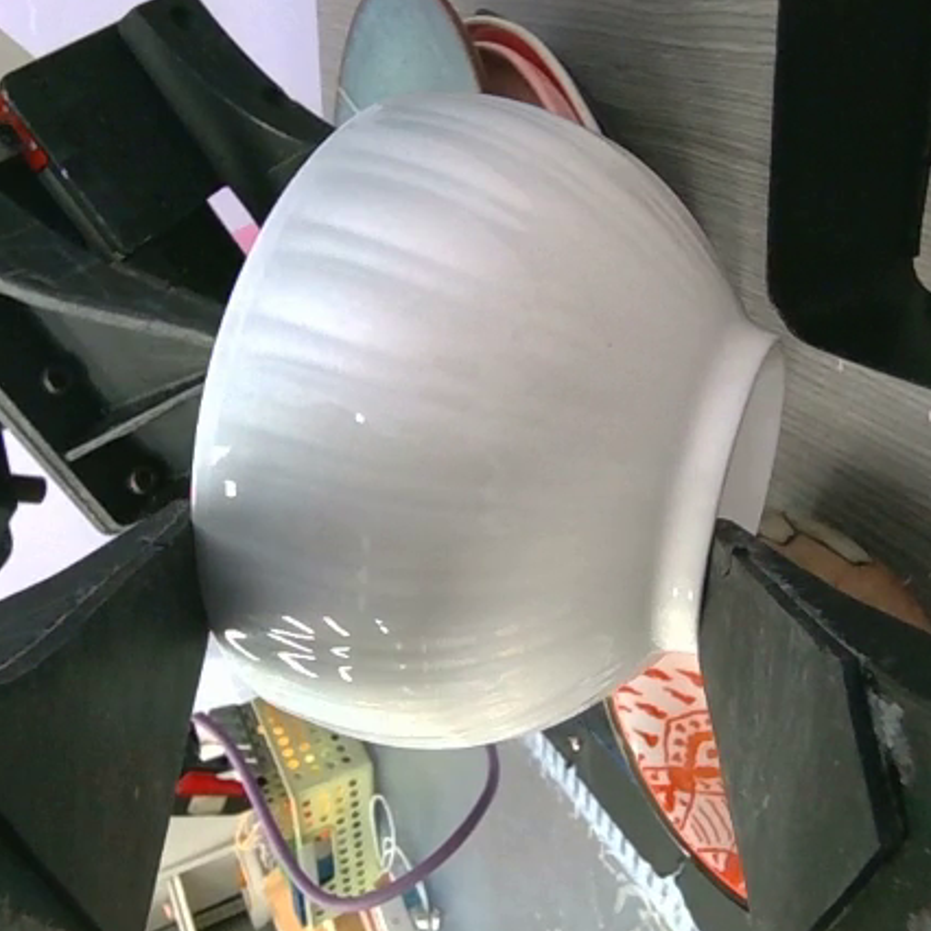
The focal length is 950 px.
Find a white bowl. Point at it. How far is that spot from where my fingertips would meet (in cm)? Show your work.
Where the fingertips would meet: at (453, 527), depth ≈ 14.9 cm
White bowl: at (497, 368), depth ≈ 12.2 cm
Ahead = object depth - fingertip depth = 12.2 - 14.9 = -2.7 cm
Right of the fingertips ≈ 0.6 cm
Down from the fingertips ≈ -2.4 cm
Straight-line distance = √(ahead² + right² + down²) = √((-2.7)² + 0.6² + (-2.4)²) = 3.7 cm
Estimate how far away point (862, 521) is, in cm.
30.4
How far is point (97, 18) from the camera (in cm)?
63.3
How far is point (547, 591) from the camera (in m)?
0.128
